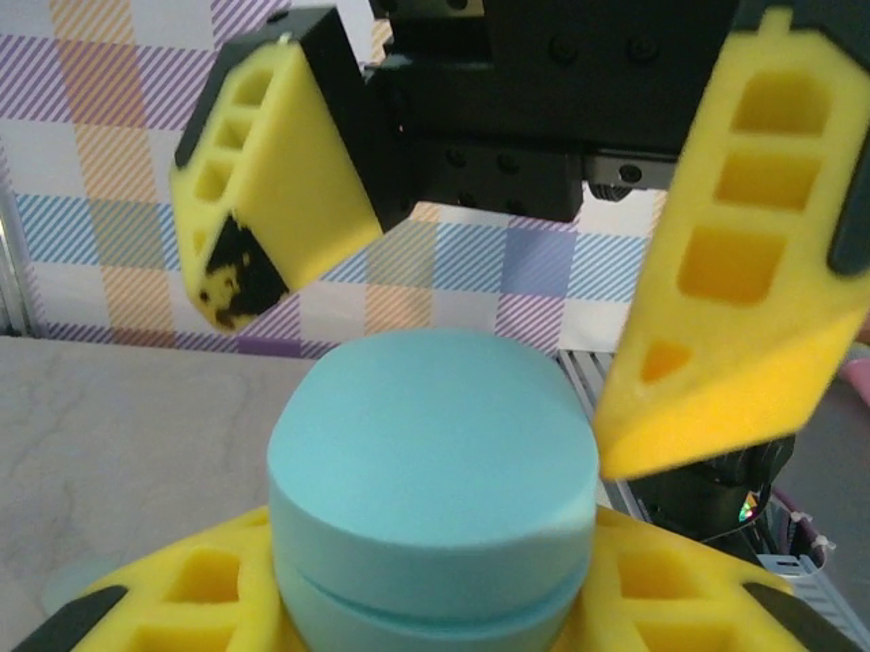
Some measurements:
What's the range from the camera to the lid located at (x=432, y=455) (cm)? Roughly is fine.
6
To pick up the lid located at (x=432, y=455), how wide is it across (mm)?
37
